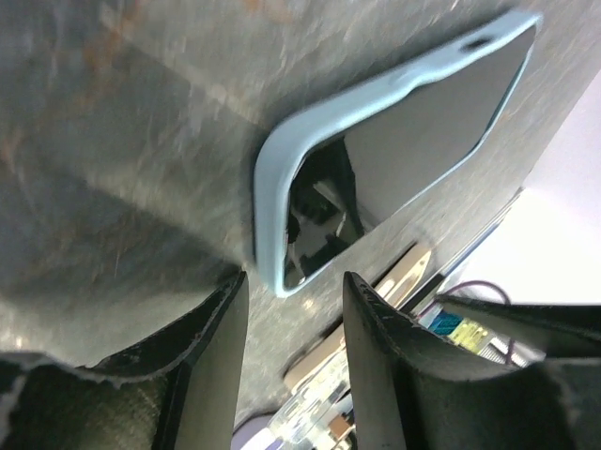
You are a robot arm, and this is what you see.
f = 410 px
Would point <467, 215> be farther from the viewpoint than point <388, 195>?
Yes.
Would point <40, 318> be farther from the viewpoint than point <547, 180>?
No.
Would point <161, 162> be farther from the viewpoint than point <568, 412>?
Yes.
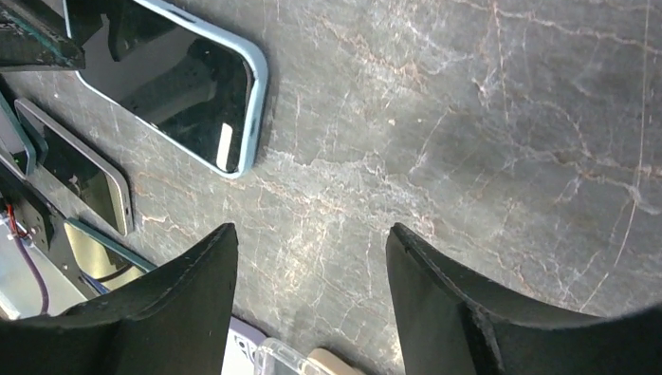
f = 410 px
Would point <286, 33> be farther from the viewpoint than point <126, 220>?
No.
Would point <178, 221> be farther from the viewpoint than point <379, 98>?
Yes.
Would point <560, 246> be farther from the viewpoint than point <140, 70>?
No.
